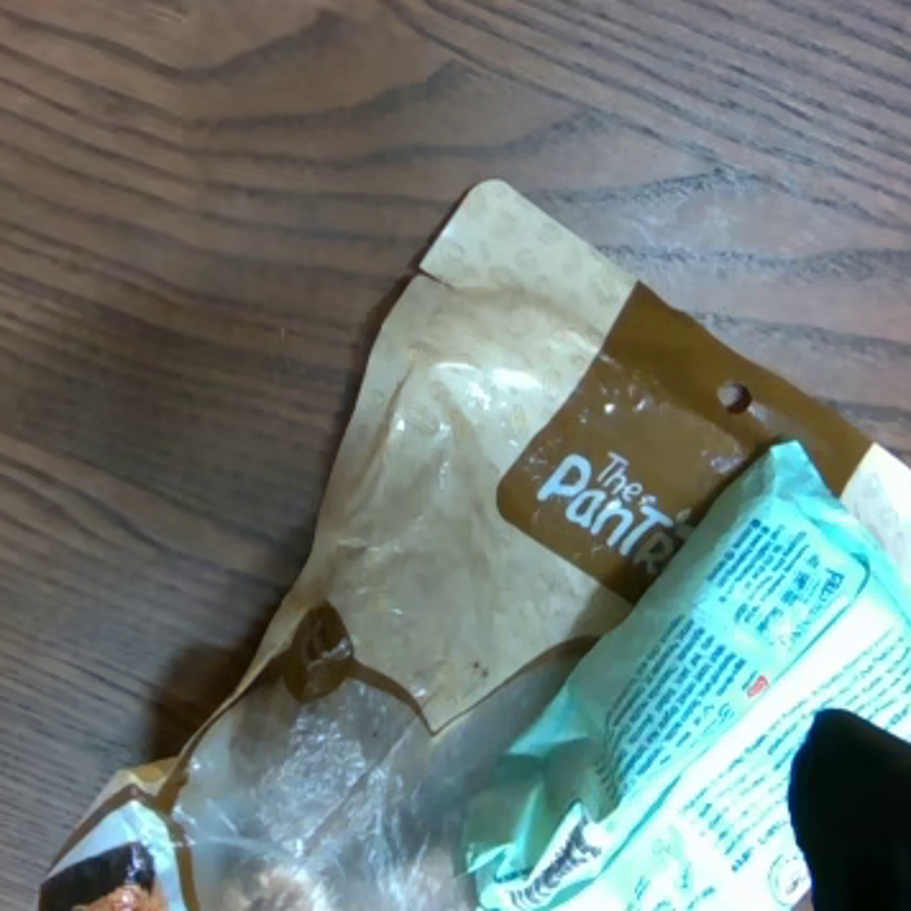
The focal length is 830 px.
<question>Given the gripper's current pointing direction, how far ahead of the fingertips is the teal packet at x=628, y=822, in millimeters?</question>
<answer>50 millimeters</answer>
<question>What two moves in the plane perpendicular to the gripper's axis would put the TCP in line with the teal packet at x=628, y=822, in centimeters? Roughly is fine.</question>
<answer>right by 6 centimeters, down by 7 centimeters</answer>
